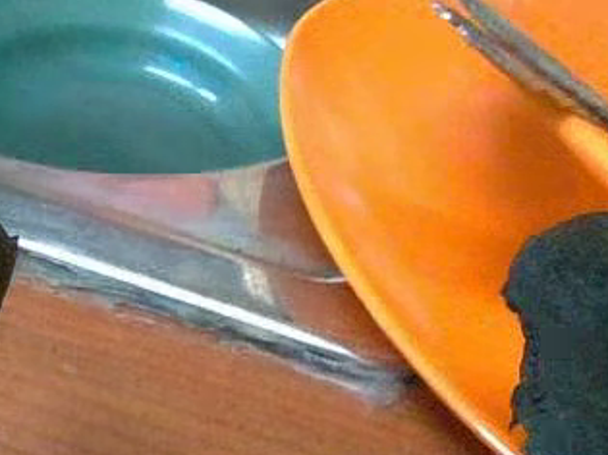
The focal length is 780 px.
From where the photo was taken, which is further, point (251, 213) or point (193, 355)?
point (251, 213)

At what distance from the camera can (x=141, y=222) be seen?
190 mm

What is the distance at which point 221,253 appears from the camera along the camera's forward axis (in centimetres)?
18.5

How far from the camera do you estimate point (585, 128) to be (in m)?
0.132

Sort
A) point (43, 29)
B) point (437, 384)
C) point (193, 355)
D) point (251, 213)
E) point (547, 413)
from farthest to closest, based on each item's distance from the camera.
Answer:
point (43, 29) > point (251, 213) > point (193, 355) > point (437, 384) > point (547, 413)

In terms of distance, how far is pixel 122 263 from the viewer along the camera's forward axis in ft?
0.579

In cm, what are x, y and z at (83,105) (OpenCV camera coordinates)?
(-11.8, -6.6, 40.2)

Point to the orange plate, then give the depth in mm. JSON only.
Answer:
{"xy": [414, 176], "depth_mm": 204}

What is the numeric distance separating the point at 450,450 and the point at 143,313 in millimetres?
69

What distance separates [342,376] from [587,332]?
0.276 feet

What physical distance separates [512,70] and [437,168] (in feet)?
0.247

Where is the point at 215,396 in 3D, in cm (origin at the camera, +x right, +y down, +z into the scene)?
(-1.8, 3.4, 15.9)

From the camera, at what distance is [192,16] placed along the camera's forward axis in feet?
1.409

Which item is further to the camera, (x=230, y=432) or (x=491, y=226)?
(x=491, y=226)

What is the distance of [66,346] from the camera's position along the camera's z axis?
162 millimetres

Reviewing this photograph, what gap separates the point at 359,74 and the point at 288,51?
0.87 inches

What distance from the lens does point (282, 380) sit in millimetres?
165

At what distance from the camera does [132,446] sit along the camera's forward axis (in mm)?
148
